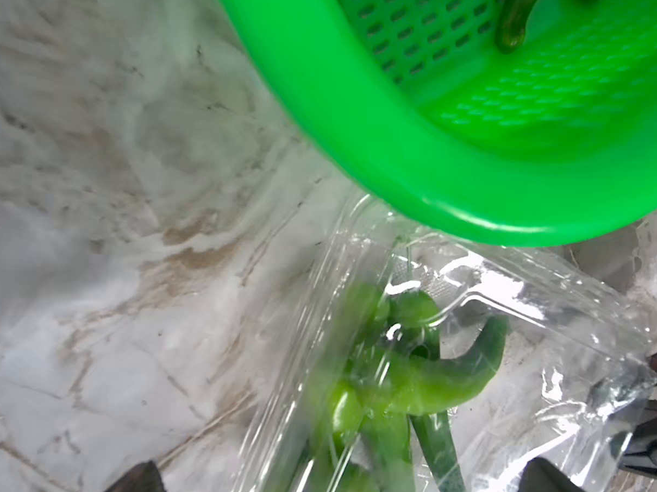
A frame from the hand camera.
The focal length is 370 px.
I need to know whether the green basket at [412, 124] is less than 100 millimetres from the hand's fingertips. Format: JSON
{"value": true}
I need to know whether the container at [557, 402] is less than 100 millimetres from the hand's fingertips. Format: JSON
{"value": false}
